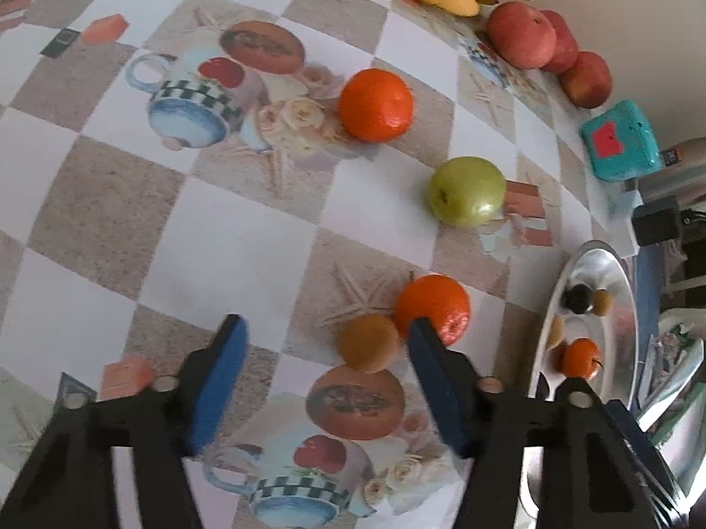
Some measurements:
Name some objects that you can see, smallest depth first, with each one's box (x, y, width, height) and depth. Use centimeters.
1. small brown round fruit: [337, 314, 64, 59], 13.0 cm
2. green apple: [426, 156, 80, 72], 15.1 cm
3. dark round fruit: [562, 284, 31, 31], 20.1 cm
4. red peach: [486, 2, 71, 68], 21.8 cm
5. red peach: [541, 10, 38, 64], 25.4 cm

